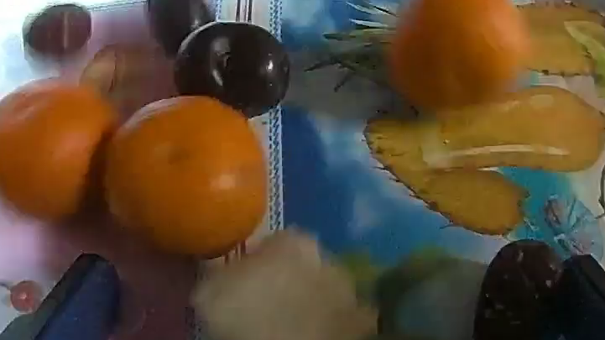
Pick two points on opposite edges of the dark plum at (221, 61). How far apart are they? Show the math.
Actual span ≈ 2.9 cm
Edges: (179, 48), (289, 82)
Span in pixels = √((289 - 179)² + (82 - 48)²) = 115 px
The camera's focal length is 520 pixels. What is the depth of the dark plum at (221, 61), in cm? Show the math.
Depth = focal length · actual span / span in pixels = 520 · 2.9 / 115 = 13.1 cm
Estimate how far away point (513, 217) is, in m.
0.124
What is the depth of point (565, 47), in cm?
15.8
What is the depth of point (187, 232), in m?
0.098
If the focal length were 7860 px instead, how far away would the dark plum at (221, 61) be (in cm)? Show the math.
Depth = focal length · actual span / span in pixels = 7860 · 2.9 / 115 = 198.2 cm
